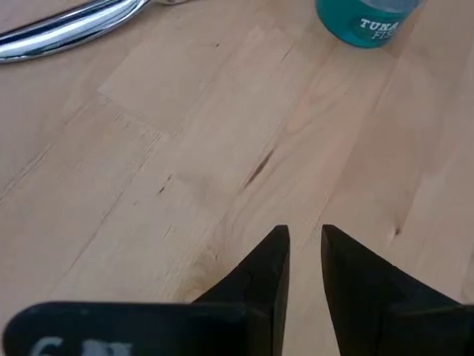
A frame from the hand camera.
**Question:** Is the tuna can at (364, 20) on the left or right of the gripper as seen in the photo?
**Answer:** right

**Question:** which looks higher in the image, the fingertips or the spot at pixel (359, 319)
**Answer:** the fingertips

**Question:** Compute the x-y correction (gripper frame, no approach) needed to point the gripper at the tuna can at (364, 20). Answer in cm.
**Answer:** 4.7 centimetres right, 8.2 centimetres up

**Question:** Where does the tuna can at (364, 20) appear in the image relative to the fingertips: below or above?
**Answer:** above

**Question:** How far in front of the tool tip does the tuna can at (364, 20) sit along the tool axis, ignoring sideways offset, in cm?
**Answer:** 12.5 centimetres

